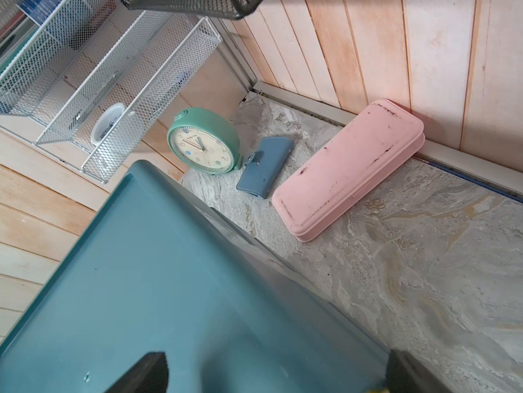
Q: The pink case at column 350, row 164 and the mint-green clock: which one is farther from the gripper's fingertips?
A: the mint-green clock
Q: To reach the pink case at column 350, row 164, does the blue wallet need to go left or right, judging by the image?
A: right
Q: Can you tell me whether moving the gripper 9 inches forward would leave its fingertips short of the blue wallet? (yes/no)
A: yes
